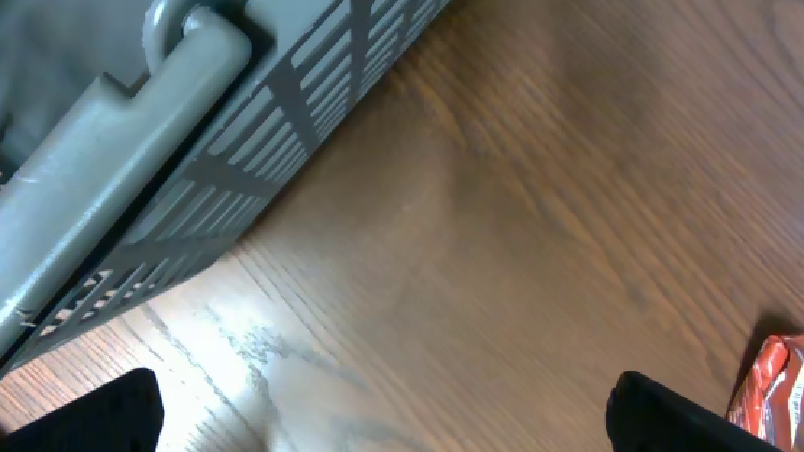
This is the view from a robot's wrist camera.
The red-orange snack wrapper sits 36.6cm from the gripper's fingertips.
